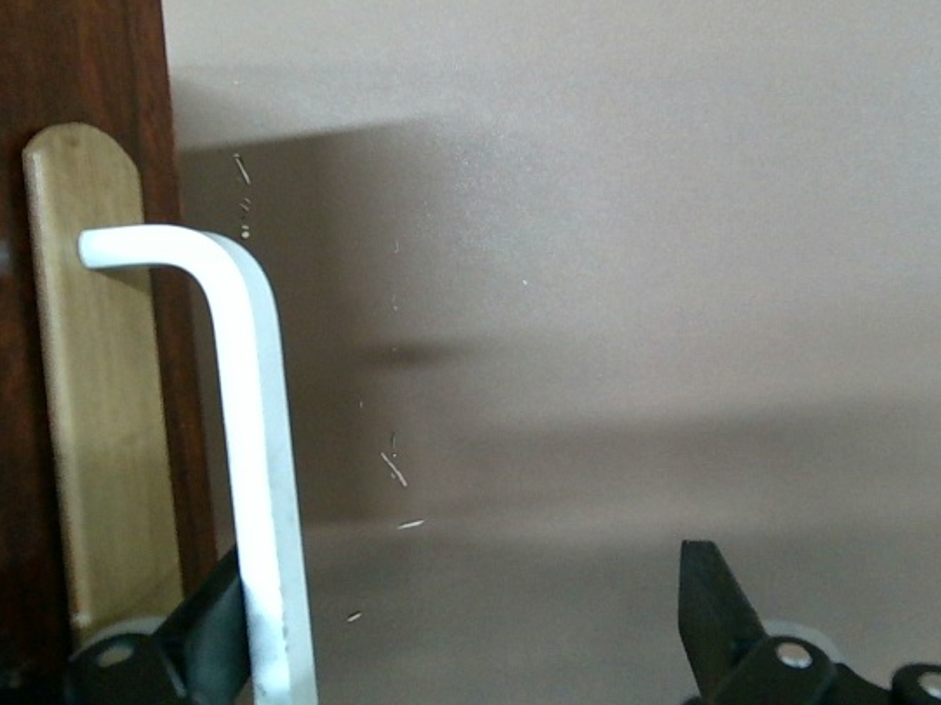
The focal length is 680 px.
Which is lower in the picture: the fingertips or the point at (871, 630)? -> The point at (871, 630) is lower in the picture.
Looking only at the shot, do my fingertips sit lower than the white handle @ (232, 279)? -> Yes.
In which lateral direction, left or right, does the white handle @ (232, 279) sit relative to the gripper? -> Left, judging by the image.
